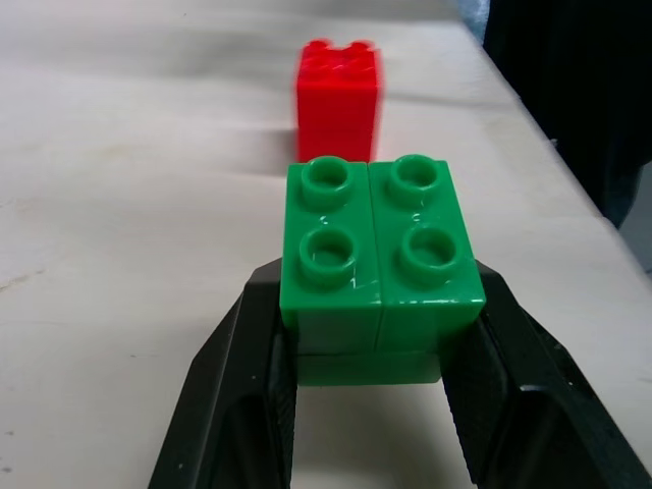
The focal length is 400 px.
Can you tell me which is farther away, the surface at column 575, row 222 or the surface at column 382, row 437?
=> The surface at column 575, row 222.
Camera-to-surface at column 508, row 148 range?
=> 17.2cm.
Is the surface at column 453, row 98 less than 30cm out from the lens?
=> Yes.
